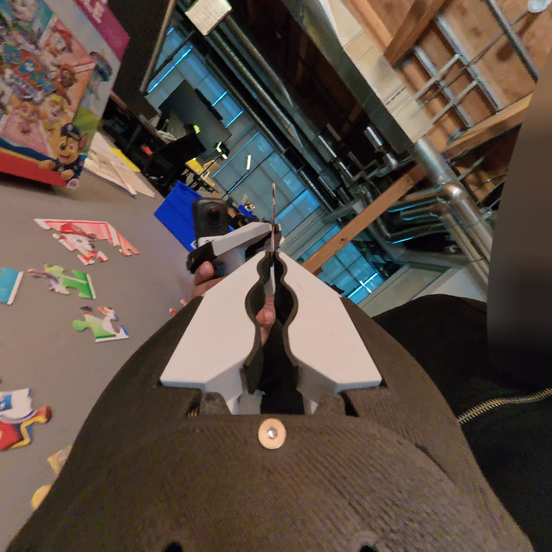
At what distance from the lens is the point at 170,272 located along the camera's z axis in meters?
0.416

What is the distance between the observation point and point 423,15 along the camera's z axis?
6.455 ft

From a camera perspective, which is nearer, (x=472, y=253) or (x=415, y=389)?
(x=415, y=389)

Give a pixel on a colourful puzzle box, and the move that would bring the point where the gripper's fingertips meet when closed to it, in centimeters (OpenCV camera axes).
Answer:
(44, 104), offset (-24.1, -16.4, 8.9)

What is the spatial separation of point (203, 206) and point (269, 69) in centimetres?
526.3

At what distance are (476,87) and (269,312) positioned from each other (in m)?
3.575

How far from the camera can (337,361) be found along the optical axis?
7.0cm

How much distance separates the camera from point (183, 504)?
0.041 metres

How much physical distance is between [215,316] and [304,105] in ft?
17.981

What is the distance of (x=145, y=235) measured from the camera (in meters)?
0.439

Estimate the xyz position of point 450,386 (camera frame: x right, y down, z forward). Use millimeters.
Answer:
(182, 115, 241)

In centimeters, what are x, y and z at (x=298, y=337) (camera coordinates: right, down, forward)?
(0.8, 2.1, 7.8)

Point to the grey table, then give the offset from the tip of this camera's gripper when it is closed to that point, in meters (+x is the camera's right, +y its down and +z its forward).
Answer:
(143, 298), offset (-0.170, 0.044, 0.145)

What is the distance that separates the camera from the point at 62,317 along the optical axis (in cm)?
19.3

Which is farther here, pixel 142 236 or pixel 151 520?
pixel 142 236

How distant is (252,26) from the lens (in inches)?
157.16

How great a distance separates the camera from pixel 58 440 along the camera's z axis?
0.137 meters

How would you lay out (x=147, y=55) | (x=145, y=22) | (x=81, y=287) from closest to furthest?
(x=81, y=287)
(x=145, y=22)
(x=147, y=55)

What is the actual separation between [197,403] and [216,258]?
0.166 m
